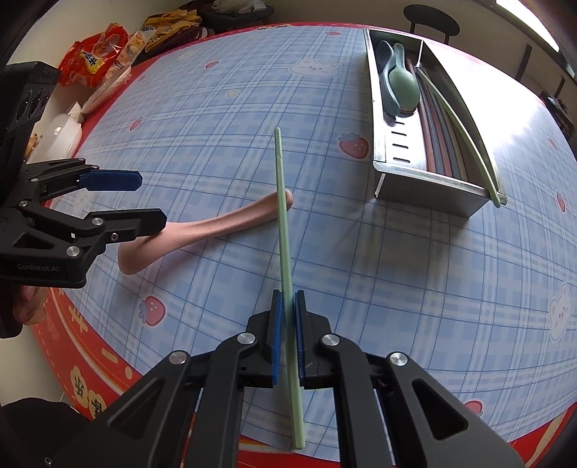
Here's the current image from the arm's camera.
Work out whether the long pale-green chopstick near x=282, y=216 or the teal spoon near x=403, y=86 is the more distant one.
the teal spoon
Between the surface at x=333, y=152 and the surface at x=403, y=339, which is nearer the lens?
the surface at x=403, y=339
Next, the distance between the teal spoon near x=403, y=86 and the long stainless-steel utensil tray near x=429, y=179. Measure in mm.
139 mm
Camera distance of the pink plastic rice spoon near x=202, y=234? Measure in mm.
148 mm
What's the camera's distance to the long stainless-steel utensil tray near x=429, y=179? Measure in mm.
102 mm
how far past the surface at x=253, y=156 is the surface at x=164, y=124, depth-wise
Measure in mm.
53 mm
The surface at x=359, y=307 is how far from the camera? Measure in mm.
126 mm
